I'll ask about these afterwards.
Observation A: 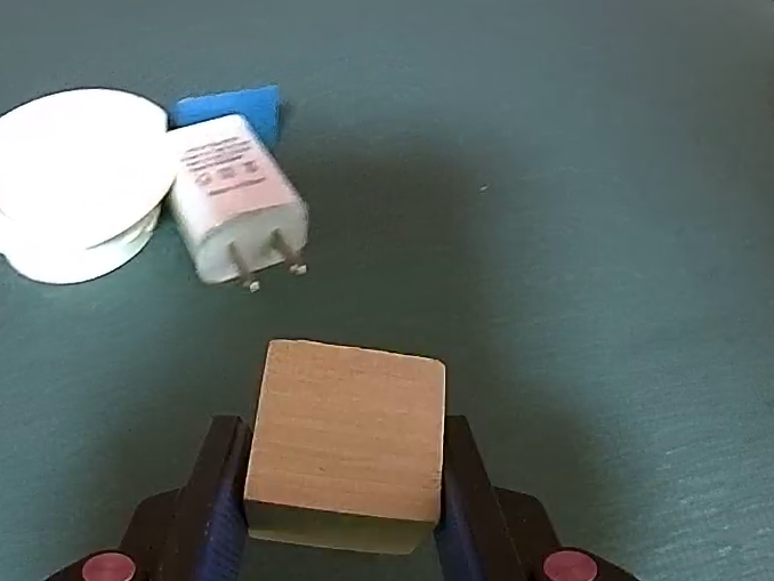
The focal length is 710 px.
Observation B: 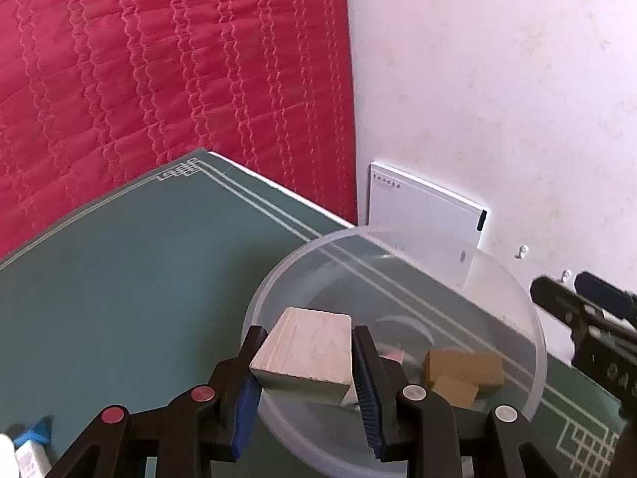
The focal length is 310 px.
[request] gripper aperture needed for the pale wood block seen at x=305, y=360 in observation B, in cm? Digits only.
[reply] 2.9
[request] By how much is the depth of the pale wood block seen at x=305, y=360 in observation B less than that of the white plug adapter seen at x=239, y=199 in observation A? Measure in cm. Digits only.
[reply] 8.8
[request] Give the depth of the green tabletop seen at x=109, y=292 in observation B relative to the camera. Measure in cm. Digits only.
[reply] 29.0
